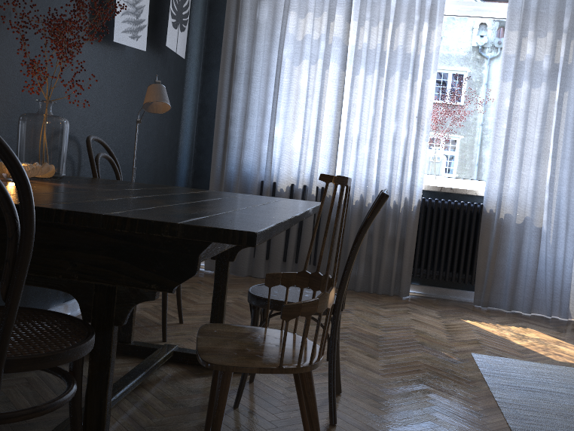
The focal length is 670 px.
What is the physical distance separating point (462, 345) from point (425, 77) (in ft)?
6.73

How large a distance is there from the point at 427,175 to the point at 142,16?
2.44 meters

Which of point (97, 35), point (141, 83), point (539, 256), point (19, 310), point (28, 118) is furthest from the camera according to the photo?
point (539, 256)

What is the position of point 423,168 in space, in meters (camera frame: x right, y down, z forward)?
(1.00, -0.34, 4.91)

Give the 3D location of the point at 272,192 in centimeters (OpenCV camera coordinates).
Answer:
(-11, -17, 507)

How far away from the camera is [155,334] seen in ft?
10.5

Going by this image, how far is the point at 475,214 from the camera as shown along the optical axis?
4.88m

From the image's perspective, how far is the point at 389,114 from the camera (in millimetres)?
4877

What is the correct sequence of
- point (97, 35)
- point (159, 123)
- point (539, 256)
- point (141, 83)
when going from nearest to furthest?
point (97, 35), point (141, 83), point (159, 123), point (539, 256)

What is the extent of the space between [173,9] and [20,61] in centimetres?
163

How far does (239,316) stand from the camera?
3749 mm

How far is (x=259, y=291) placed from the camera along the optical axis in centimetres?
244

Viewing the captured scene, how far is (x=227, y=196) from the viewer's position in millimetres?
2585

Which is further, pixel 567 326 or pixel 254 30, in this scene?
pixel 254 30

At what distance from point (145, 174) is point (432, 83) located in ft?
7.06

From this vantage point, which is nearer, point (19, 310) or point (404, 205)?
point (19, 310)

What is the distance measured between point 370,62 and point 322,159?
2.58 ft

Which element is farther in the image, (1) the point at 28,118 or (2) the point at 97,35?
(2) the point at 97,35

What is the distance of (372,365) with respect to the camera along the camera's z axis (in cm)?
307

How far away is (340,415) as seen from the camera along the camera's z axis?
2.39 meters

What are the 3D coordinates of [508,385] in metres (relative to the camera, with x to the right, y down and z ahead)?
(0.98, 0.75, 2.98)

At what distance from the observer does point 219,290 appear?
276 cm

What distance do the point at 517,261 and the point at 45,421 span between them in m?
3.65
